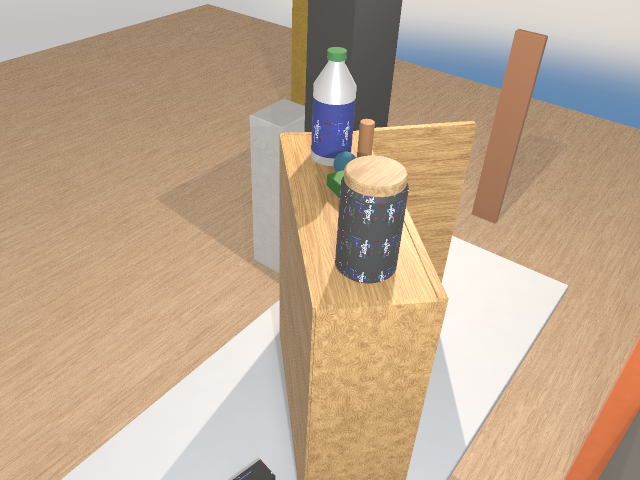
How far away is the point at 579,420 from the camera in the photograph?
2279 mm

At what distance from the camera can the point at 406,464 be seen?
3.202 feet

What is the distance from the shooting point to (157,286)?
9.134ft

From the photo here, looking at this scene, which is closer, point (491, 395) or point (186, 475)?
point (186, 475)

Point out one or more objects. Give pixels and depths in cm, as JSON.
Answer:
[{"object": "cylinder", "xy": [365, 137], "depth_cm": 97.7}]

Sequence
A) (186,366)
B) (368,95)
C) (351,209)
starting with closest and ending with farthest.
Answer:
(351,209) → (368,95) → (186,366)

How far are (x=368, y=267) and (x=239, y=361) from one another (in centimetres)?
67.1

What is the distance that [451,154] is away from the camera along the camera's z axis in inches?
46.88

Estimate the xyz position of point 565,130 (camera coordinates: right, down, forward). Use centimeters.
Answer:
(178.6, -79.6, 429.9)

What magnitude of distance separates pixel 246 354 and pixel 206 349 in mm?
1204

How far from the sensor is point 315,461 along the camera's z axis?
36.34 inches

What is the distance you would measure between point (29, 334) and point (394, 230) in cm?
226.6

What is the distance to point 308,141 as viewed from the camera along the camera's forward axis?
3.516 feet

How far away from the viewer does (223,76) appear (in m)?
4.83

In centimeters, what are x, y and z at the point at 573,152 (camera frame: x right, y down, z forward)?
(173.0, -59.7, 403.2)

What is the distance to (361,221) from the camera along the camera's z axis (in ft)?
2.31

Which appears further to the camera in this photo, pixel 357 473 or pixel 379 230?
pixel 357 473

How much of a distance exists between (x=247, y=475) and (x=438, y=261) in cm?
62.7
